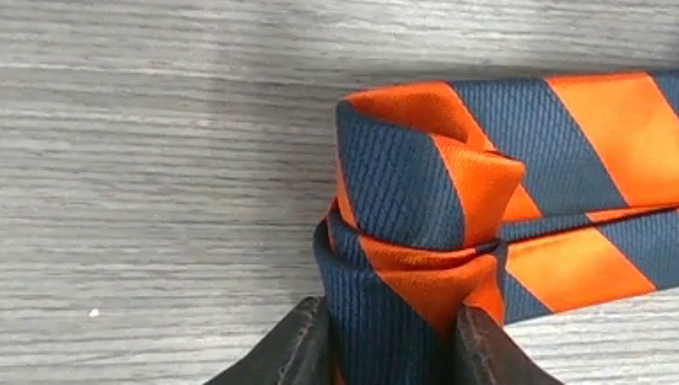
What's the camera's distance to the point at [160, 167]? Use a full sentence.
The camera's distance to the point at [160, 167] comes out to 170 mm.
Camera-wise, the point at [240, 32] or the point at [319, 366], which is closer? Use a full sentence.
Depth-wise, of the point at [240, 32] and the point at [319, 366], the nearer is the point at [319, 366].
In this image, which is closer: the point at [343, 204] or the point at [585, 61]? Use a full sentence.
Looking at the point at [343, 204] and the point at [585, 61], what sits nearer the lens is the point at [343, 204].
